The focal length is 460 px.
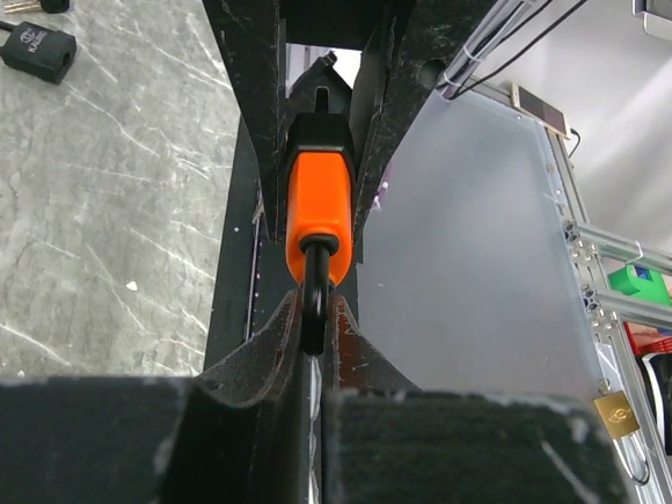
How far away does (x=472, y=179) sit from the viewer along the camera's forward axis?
692 millimetres

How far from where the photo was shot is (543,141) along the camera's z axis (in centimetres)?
84.7

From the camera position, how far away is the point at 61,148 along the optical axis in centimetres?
43.3

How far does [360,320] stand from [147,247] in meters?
0.23

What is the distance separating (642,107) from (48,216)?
43.96 inches

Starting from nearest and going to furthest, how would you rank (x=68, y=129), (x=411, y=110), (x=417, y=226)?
(x=411, y=110), (x=68, y=129), (x=417, y=226)

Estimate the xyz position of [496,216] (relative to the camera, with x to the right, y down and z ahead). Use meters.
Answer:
(0.241, -0.054, 0.679)

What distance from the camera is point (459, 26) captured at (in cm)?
11.2

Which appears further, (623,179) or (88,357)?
(623,179)

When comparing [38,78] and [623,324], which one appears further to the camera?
[623,324]

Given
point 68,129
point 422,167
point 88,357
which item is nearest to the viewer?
point 88,357

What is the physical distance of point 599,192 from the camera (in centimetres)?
121.7

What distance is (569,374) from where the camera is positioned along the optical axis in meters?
0.59

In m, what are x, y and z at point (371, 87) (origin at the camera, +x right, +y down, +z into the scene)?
(0.011, -0.052, 0.143)

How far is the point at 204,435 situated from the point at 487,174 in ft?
2.42

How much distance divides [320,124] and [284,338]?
0.247 ft

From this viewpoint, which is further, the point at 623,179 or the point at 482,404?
the point at 623,179

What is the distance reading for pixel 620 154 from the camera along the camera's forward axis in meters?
1.09

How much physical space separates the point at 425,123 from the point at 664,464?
574 millimetres

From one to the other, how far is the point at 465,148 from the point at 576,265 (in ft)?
0.84

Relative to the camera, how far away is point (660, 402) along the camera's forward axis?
28.54 inches

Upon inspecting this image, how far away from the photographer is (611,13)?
784 millimetres

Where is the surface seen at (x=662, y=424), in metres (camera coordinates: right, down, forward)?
(0.522, 0.277, 0.717)
